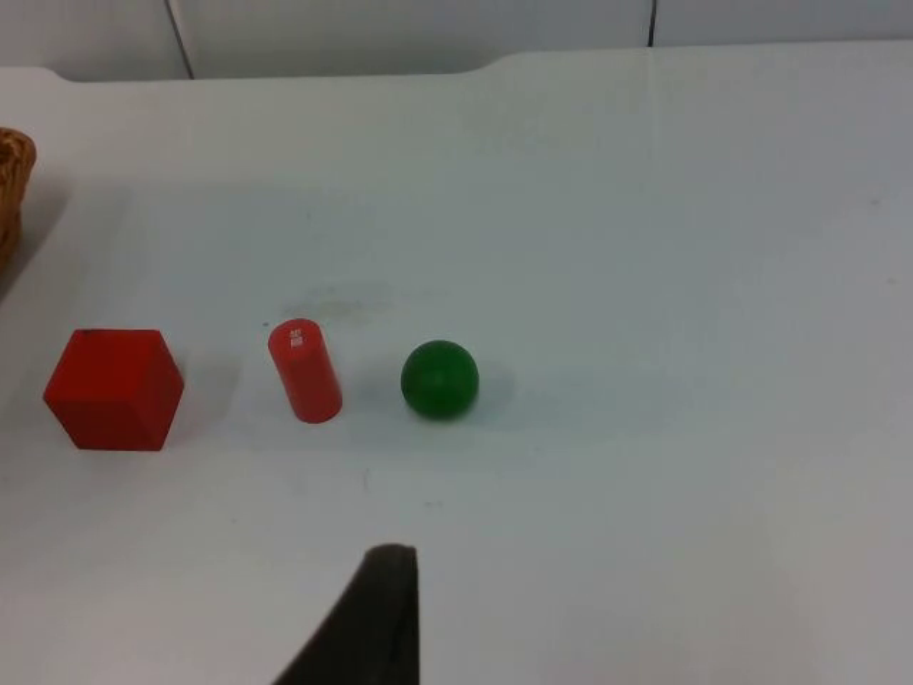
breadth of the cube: 7.4 cm
